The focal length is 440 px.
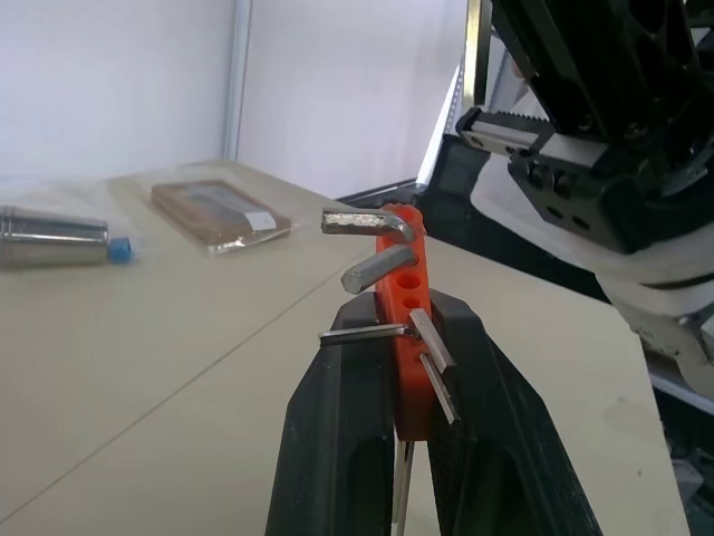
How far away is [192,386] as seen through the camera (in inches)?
13.59

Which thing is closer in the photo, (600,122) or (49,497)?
(600,122)

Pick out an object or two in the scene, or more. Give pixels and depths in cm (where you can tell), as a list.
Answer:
- hex key holder (404,336): 7.3 cm
- little metal cylinder (51,236): 42.5 cm
- clear packet (218,212)

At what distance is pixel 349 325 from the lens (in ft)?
0.258

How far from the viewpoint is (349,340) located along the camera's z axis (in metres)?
0.072

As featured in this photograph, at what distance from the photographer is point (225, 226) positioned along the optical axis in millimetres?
554

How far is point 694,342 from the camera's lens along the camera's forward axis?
0.169m

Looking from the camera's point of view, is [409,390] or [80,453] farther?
[80,453]

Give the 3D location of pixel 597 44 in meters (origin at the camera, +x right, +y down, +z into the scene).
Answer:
(0.047, -0.046, 0.088)

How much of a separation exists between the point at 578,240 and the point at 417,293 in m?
0.088

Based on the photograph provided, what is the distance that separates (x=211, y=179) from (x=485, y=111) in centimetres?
61.2

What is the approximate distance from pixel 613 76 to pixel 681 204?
0.158 ft

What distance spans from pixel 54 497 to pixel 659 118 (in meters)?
0.333

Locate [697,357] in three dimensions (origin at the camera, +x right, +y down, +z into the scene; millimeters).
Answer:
(135, 35, 178)

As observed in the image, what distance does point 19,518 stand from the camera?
23.7cm

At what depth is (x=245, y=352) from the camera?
394 millimetres

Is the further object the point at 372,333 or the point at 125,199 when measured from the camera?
the point at 125,199

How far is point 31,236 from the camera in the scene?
0.415 meters
